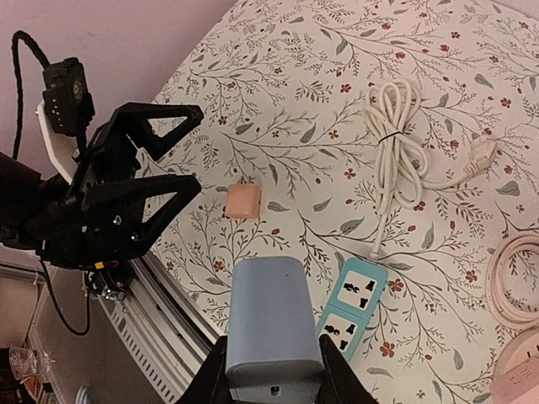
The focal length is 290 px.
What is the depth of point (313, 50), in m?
0.436
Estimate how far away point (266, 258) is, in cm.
10.0
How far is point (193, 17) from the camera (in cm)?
58.4
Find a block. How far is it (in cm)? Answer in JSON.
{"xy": [244, 195], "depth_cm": 37.4}
